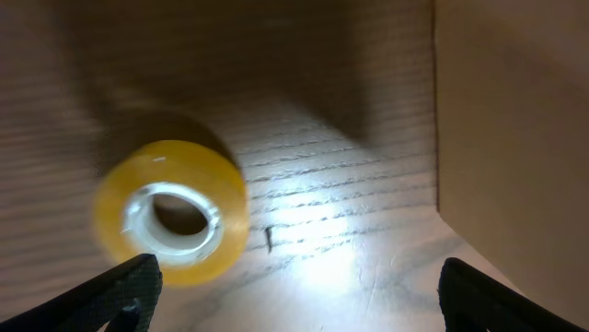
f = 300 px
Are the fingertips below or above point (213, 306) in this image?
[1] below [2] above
[2]
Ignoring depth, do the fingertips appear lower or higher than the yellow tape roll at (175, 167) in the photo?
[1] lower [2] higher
[1]
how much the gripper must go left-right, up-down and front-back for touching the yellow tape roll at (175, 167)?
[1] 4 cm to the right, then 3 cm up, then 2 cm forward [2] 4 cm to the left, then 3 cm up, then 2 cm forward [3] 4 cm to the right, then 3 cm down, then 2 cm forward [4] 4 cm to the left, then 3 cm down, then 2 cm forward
[2]
